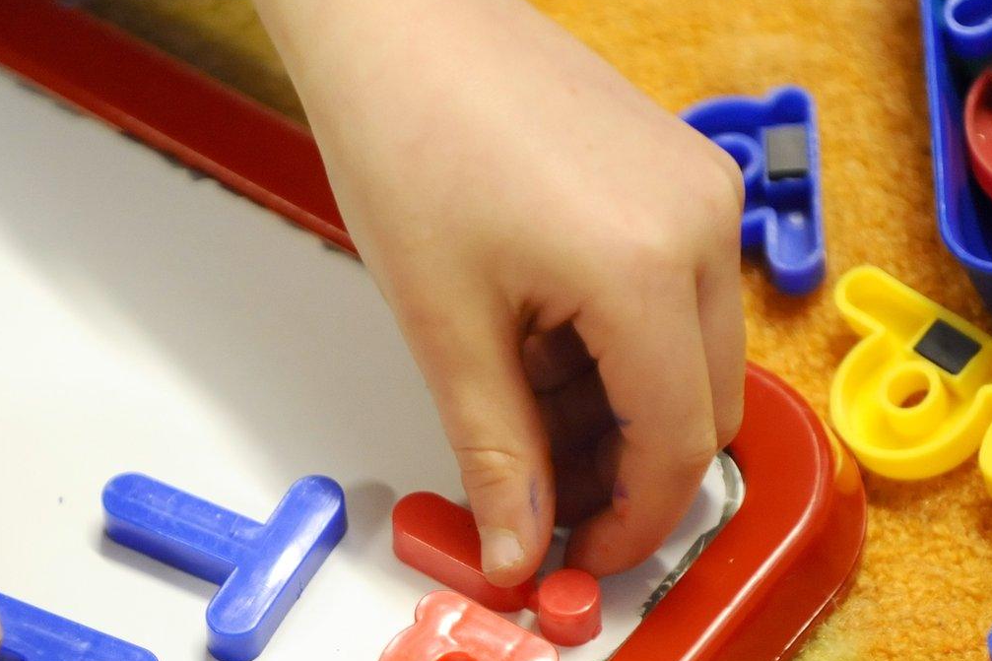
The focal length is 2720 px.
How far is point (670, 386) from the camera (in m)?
0.375
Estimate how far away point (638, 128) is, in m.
0.386
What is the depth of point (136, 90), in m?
0.472
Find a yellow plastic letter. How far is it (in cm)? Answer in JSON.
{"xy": [915, 380], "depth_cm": 42.3}
